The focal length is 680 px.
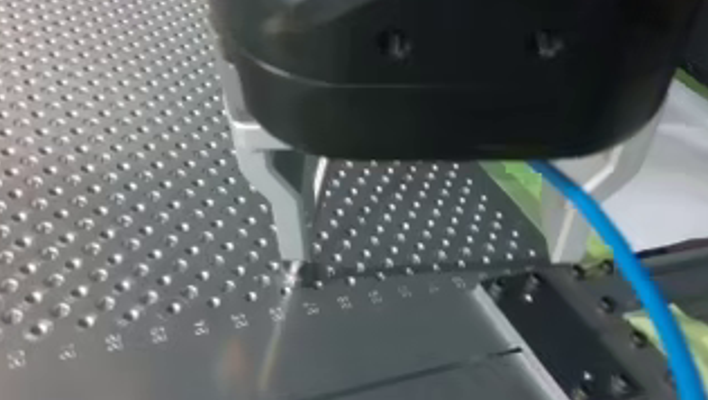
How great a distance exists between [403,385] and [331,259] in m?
0.093

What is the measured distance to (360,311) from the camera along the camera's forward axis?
37.5cm

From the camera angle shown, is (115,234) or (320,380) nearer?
(320,380)

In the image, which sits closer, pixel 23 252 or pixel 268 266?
pixel 23 252

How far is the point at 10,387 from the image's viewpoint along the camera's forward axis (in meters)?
0.289

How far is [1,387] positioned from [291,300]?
140mm

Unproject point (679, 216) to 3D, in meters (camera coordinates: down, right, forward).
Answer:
(0.014, 0.269, 0.556)

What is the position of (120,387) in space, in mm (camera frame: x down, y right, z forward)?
(82, -102, 301)

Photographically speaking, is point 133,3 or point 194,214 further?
point 133,3

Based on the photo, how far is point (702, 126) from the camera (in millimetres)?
735

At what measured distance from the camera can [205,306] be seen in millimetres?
350

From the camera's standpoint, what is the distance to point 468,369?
360 mm

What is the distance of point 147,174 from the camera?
0.426 metres

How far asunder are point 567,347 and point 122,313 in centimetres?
24.2

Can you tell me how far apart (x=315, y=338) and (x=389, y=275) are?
2.86 inches

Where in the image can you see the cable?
(657, 306)

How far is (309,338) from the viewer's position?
35.0cm

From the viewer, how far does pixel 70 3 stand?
579 millimetres
